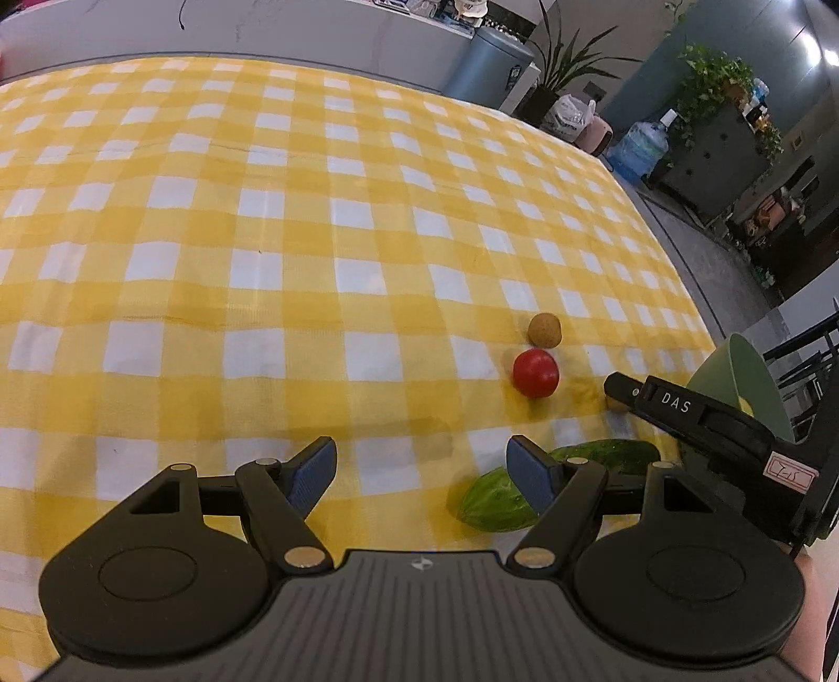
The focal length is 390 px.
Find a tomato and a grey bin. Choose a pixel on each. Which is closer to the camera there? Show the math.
Tomato: pixel (534, 368), depth ~ 22.9 cm
Grey bin: pixel (493, 62), depth ~ 117.8 cm
Comparison: 22.9 < 117.8
Answer: tomato
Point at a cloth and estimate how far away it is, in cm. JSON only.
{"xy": [246, 261], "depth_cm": 20.0}
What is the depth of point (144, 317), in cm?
15.8
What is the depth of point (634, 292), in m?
0.386
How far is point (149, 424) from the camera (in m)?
0.139
